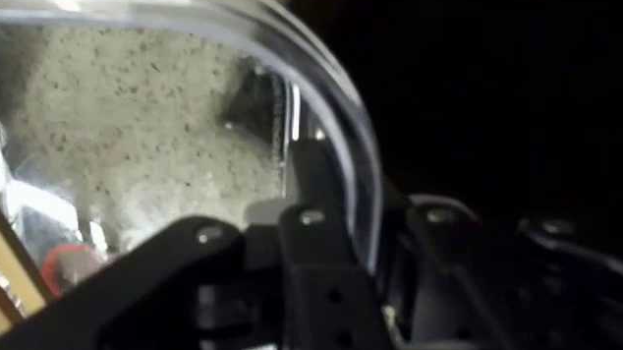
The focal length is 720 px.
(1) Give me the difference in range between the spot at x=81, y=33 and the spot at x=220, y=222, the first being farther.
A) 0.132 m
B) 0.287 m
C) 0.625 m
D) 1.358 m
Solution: B
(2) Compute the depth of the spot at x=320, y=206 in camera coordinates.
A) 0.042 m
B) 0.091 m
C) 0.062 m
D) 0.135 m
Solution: D
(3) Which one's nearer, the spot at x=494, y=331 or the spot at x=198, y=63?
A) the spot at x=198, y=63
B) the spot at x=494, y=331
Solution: B
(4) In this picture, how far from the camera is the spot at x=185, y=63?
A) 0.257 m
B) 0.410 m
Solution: B
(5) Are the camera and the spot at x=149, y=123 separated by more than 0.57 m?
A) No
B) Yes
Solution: A
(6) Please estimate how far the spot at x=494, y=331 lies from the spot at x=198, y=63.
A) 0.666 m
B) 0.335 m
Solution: B
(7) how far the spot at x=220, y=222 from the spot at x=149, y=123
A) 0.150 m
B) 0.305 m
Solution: B
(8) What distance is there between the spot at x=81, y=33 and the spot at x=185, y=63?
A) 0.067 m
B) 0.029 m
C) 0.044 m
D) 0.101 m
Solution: A
